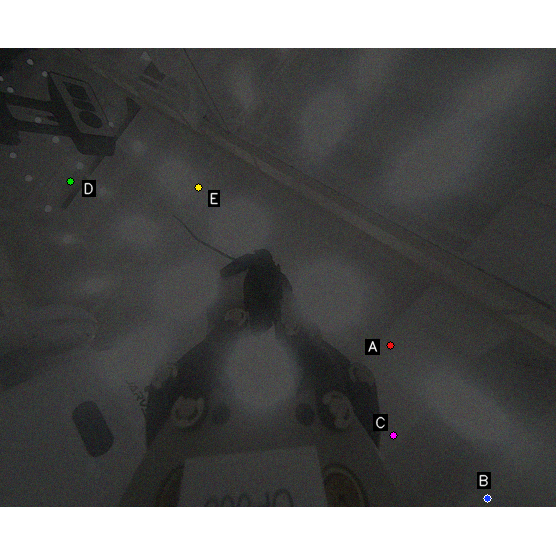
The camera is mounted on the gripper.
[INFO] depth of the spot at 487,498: 2.5 metres
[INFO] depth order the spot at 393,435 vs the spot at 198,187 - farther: The spot at 198,187
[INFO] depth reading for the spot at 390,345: 4.1 metres
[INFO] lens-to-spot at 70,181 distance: 4.5 metres
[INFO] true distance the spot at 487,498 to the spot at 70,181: 9.2 metres
